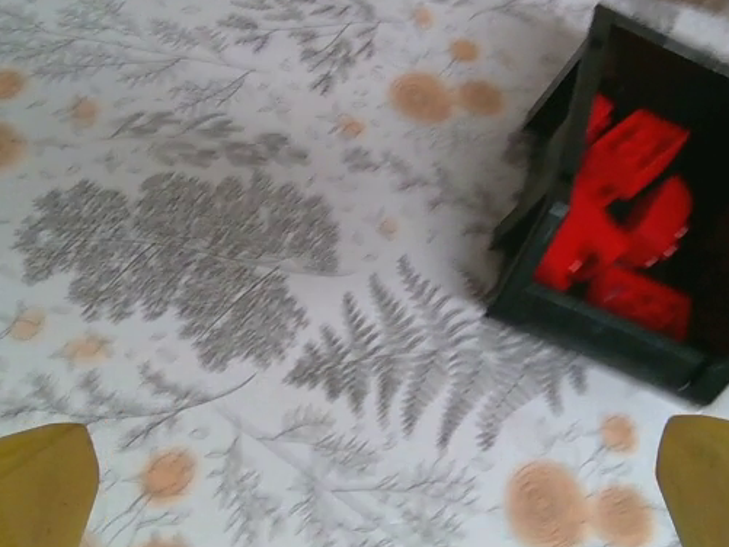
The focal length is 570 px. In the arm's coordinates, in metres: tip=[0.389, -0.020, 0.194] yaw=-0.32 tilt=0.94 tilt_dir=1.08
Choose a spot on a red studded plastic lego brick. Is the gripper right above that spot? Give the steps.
Red studded plastic lego brick: at (620, 291)
Where the gripper would land: (285, 494)
Gap right in the picture ≈ 0.169 m
Gap up in the picture ≈ 0.098 m
Picture right, in the arm's axes = (cos(yaw), sin(yaw)) = (cos(-0.32), sin(-0.32)) = (0.949, -0.315)
Picture up, in the arm's axes = (-sin(yaw), cos(yaw)) = (0.315, 0.949)
Move = gap right * picture right + gap up * picture up = 0.169 * (0.949, -0.315) + 0.098 * (0.315, 0.949) = (0.191, 0.040) m
Goal = tip + move = (0.389, -0.020) + (0.191, 0.040) = (0.580, 0.020) m
Length of the move = sqrt(0.191^2 + 0.040^2) = 0.195 m
Lined up (within 0.02 m)? 0.195 >= 0.02, so no
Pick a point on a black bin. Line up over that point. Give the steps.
Black bin: at (728, 265)
Where the gripper would land: (285, 494)
Gap right in the picture ≈ 0.217 m
Gap up in the picture ≈ 0.107 m
Picture right, in the arm's axes = (cos(yaw), sin(yaw)) = (cos(-0.32), sin(-0.32)) = (0.949, -0.315)
Picture up, in the arm's axes = (-sin(yaw), cos(yaw)) = (0.315, 0.949)
Move = gap right * picture right + gap up * picture up = 0.217 * (0.949, -0.315) + 0.107 * (0.315, 0.949) = (0.240, 0.033) m
Goal = tip + move = (0.389, -0.020) + (0.240, 0.033) = (0.629, 0.013) m
Length of the move = sqrt(0.240^2 + 0.033^2) = 0.242 m
Lined up before moving (within 0.02 m)? 0.242 >= 0.02, so no
